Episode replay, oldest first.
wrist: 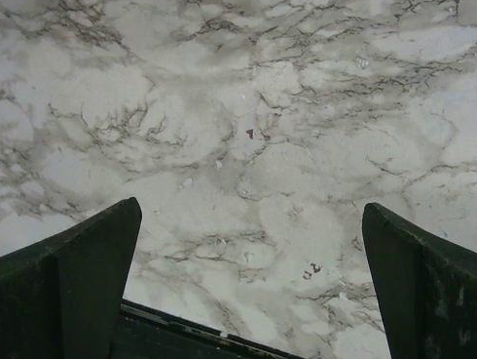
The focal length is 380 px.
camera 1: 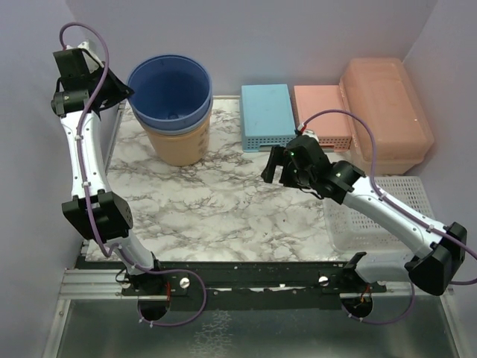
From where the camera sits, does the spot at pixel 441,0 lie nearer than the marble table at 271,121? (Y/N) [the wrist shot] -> Y
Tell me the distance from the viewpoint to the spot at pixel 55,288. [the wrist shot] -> approx. 9.6 cm
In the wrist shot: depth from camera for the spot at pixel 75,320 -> approx. 10.6 cm
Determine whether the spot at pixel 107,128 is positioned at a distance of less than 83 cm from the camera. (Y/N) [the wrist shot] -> Y
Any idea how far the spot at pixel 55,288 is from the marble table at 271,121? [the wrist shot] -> approx. 26.8 cm
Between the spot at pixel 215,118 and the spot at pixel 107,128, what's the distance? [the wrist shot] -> approx. 13.9 cm
